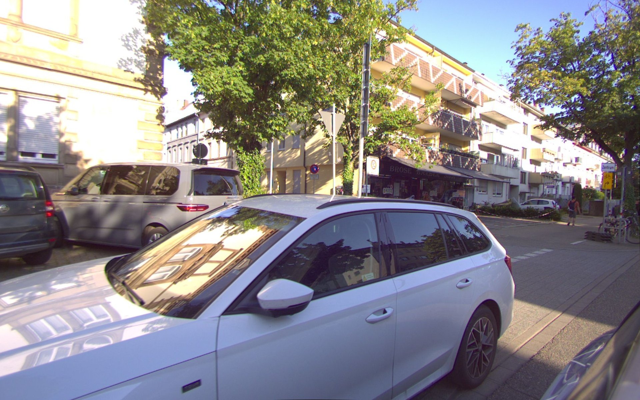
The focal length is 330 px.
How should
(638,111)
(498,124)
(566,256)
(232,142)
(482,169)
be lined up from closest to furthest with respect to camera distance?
(566,256)
(232,142)
(638,111)
(482,169)
(498,124)

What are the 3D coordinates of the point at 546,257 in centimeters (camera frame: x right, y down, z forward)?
(581, 148, 833)

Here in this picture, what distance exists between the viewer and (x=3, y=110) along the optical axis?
356 inches

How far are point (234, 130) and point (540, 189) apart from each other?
44088 mm

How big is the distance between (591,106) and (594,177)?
55.6 metres

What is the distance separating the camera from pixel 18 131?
9.21 meters

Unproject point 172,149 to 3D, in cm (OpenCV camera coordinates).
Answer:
(-2075, -645, 4790)

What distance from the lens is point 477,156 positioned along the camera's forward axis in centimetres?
2748

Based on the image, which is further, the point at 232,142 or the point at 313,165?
the point at 313,165

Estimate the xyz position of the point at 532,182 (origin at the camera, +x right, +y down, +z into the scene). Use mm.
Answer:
(26043, -1631, 39805)

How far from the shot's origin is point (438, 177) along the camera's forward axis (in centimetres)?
2507

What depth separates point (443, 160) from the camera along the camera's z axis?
23332mm

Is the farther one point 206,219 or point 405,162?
point 405,162

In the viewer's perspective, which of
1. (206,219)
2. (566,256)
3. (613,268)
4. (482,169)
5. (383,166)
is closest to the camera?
(206,219)

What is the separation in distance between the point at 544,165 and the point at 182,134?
47.9 metres

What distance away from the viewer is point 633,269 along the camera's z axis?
712 cm

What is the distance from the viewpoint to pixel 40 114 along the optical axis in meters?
9.54

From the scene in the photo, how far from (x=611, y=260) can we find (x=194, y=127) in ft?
138

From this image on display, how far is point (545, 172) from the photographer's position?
38.5 meters

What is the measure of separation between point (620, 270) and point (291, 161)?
20.5m

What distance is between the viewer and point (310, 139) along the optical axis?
23.5 m

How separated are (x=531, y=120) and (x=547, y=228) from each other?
95.9ft
